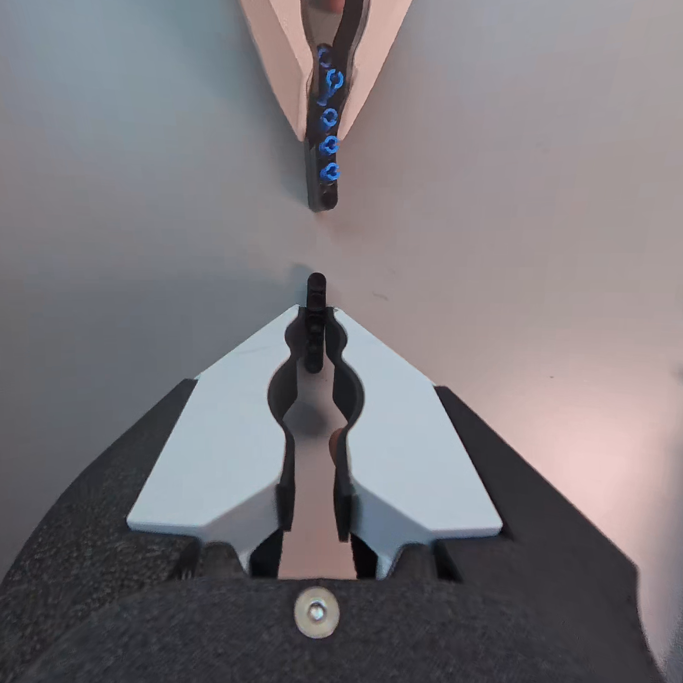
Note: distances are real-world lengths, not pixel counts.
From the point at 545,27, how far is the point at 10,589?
0.734ft

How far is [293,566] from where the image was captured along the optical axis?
0.162 m

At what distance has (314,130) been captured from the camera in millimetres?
129

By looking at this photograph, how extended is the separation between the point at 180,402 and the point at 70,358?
0.326ft

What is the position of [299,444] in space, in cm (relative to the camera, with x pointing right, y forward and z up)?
(-1.9, 15.9, -4.4)

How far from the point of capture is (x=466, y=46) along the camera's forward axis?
0.151 m

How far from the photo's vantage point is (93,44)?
0.143m

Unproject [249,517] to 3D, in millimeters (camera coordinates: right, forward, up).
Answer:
(-17, 66, -31)

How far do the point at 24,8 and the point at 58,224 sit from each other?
0.267 feet

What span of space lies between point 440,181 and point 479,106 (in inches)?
1.25

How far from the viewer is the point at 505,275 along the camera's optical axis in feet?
0.521

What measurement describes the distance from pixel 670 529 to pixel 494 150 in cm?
17.4

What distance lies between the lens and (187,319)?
153mm

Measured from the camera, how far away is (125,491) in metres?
0.066

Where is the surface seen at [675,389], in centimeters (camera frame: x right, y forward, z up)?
(13.6, 16.5, -2.0)

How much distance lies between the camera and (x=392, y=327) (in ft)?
0.517

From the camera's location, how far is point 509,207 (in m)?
0.157

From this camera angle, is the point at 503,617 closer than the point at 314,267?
Yes

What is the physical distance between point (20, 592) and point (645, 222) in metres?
0.215

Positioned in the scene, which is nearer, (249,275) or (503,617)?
(503,617)
